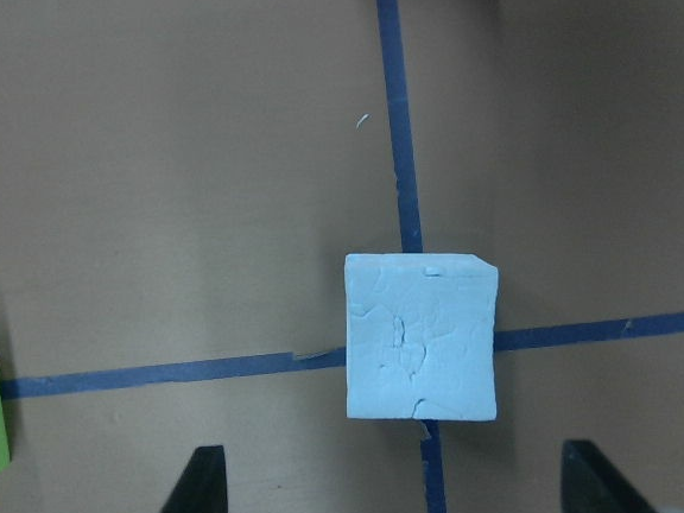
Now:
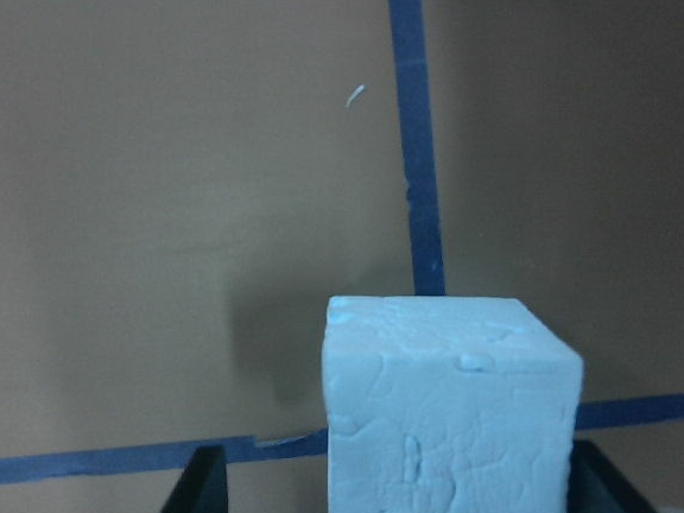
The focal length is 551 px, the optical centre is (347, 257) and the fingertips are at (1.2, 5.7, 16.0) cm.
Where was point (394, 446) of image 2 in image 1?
[388, 323]
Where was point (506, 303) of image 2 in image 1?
[463, 255]
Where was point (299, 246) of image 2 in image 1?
[326, 220]
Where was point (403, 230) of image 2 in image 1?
[394, 209]
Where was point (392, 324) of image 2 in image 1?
[386, 258]
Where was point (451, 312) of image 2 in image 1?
[425, 257]
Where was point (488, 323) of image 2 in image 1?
[447, 260]
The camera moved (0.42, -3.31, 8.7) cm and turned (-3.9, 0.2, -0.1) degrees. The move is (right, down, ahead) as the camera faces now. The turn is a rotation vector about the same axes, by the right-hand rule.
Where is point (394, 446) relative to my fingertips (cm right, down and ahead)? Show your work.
Same point in image 1: (388, 323)
Lens distortion: small
Corrected for the turn = (388, 323) rotated by (3.9, -0.2, 0.1) degrees = (386, 285)
Disparity in y = 285 - 446 = -161 px
Pixels from centre = 285 - 257 = 28 px
Depth = (focal length * move down - pixels from centre * move ahead) / disparity = (551 * (-3.31) - 28 * 8.7) / (-161) = (-1823.81 - 243.6) / (-161) = -2067.41 / (-161) = 12.8 cm
Right of the camera = (x - centre x) * depth / focal length = (394 - 347) * 12.8 / 551 = 1.1 cm
Down from the camera = (y - centre y) * depth / focal length = (446 - 257) * 12.8 / 551 = 4.4 cm
From the fingertips = (right, down, depth) - fingertips = (1.1, 4.4, 12.8) - (1.2, 5.7, 16.0) = (-0.1, -1.3, -3.2) cm
Between the fingers? maybe
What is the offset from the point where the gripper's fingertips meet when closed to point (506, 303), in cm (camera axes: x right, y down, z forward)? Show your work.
Same point in image 1: (463, 255)
Lens distortion: small
Corrected for the turn = (463, 255) rotated by (3.9, -0.2, 0.1) degrees = (461, 218)
Disparity in y = 218 - 303 = -85 px
Pixels from centre = 218 - 257 = -39 px
Depth = (focal length * move down - pixels from centre * move ahead) / disparity = (551 * (-3.31) - (-39) * 8.7) / (-85) = (-1823.81 - (-339.3)) / (-85) = -1484.51 / (-85) = 17.5 cm
Right of the camera = (x - centre x) * depth / focal length = (506 - 347) * 17.5 / 551 = 5.0 cm
Down from the camera = (y - centre y) * depth / focal length = (303 - 257) * 17.5 / 551 = 1.5 cm
From the fingertips = (right, down, depth) - fingertips = (5.0, 1.5, 17.5) - (1.2, 5.7, 16.0) = (3.8, -4.2, 1.5) cm
Between the fingers? no
